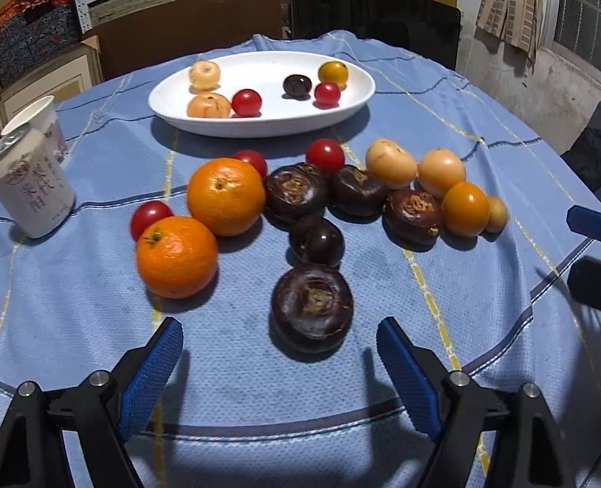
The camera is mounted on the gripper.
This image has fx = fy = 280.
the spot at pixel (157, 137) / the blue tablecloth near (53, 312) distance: 20.1 cm
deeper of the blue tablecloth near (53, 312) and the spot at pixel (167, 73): The spot at pixel (167, 73)
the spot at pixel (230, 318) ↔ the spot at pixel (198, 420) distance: 5.7 cm
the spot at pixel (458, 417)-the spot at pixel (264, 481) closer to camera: The spot at pixel (458, 417)
